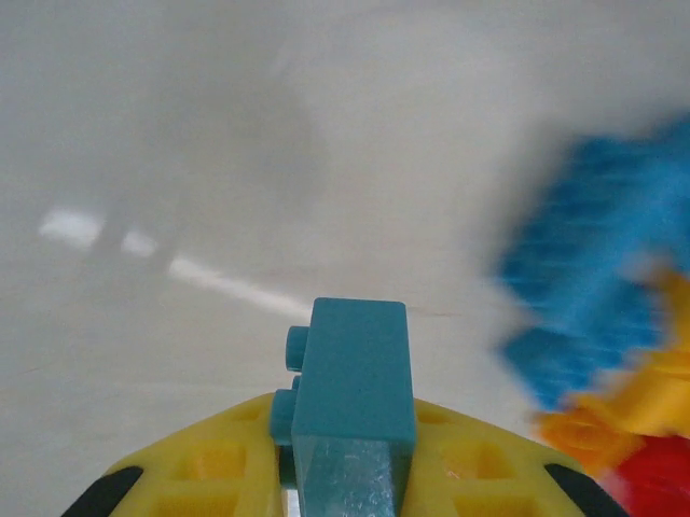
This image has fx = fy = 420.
Let me know the depth of the point at 112,40. I need it in mm.
Answer:
104
Estimate how far from the lens the small blue lego seen at 352,372 is. I need it in mm.
Answer:
81
Looking at this photo, is the point at 45,406 or the point at 64,266 farther from where the picture was taken?
Answer:
point at 45,406
Camera distance of the point at 580,359 (mm)?
Answer:
174
What's the range from the camera to the point at 249,254 (mm)?
Answer:
140
need distance the small blue lego seen at 352,372 to the point at 45,406
I need it in mm.
Answer:
132
depth from camera for the point at 556,24
I need it in mm.
Answer:
126
Please tell me the depth of the point at 323,331 as seen from the camera. I need it in mm.
Answer:
91
